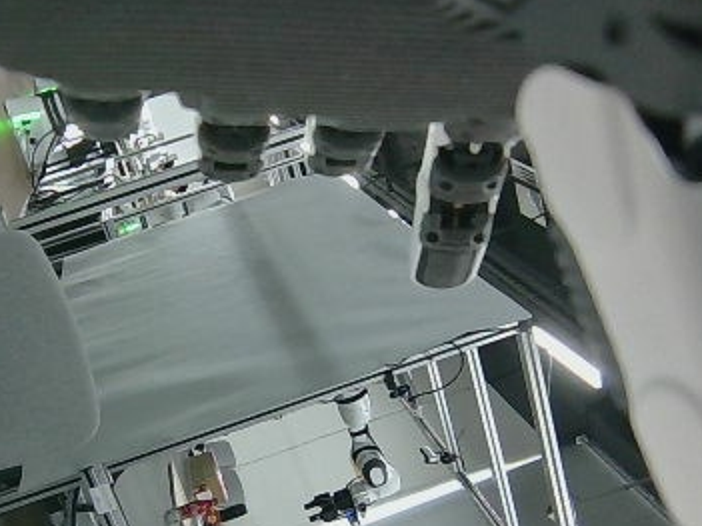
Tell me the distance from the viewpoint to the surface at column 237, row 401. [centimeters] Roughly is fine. 253 cm.
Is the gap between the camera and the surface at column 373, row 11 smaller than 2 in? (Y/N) N
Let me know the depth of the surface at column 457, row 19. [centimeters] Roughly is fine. It's 8 cm away.
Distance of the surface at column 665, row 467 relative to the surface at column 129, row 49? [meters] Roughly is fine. Somewhere around 0.06 m.
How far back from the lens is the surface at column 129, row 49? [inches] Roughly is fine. 3 in or so.
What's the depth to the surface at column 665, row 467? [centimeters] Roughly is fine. About 8 cm from the camera.
